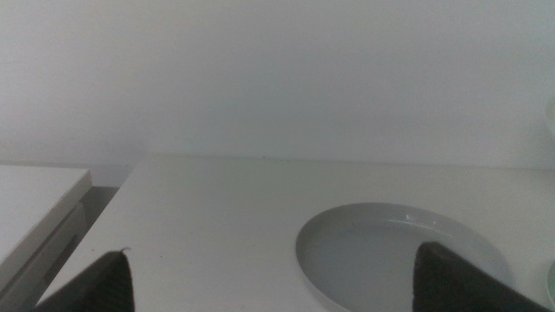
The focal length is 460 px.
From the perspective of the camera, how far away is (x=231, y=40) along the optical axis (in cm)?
58.4

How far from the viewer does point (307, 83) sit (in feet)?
1.991

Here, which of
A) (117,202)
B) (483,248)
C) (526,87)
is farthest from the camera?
(526,87)

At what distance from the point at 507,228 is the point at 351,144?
21.9 centimetres

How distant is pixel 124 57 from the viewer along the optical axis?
59.5 cm

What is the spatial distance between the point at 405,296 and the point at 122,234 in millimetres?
282

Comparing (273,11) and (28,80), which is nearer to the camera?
(273,11)

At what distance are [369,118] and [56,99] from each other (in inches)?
16.77

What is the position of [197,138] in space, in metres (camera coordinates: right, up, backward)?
(-0.112, 0.025, -0.645)

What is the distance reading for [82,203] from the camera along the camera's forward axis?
58.4 cm

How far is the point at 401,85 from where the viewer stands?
607 mm

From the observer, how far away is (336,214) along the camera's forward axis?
50.2 centimetres

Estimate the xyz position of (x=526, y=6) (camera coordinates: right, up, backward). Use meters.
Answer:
(0.294, 0.177, -0.564)

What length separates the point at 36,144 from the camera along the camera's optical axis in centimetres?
65.2

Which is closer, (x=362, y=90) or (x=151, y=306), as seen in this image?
(x=151, y=306)

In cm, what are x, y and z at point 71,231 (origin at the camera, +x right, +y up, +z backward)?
(-24.9, -9.2, -55.1)

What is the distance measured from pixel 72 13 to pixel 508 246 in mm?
566

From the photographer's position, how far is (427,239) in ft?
1.585

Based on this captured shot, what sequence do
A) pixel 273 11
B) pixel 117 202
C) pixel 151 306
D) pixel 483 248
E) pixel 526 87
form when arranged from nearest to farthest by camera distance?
pixel 151 306
pixel 483 248
pixel 117 202
pixel 273 11
pixel 526 87

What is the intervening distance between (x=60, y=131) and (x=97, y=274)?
608mm

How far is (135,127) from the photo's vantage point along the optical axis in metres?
0.639

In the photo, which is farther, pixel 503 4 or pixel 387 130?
pixel 387 130

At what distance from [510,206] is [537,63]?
0.185 meters
